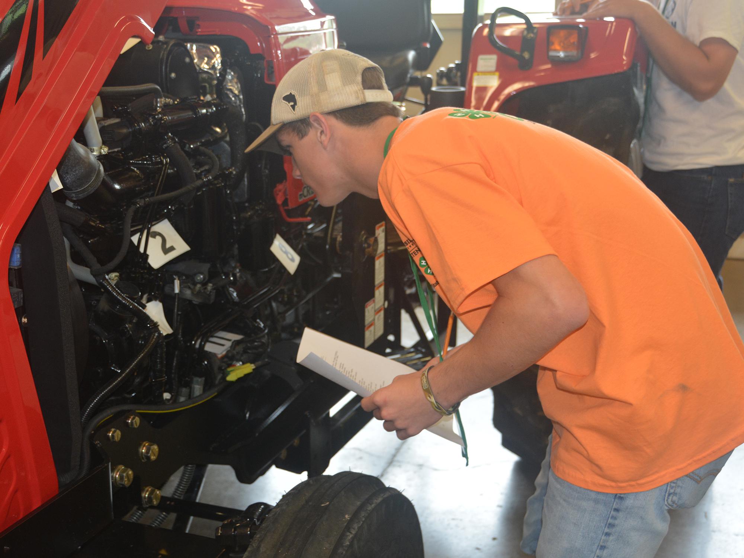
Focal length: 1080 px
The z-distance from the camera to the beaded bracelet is 4 feet.
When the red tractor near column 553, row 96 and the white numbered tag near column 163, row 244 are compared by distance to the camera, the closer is the white numbered tag.
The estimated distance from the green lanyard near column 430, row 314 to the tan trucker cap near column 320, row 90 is 1 foot.
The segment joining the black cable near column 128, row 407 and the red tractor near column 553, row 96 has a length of 4 feet.
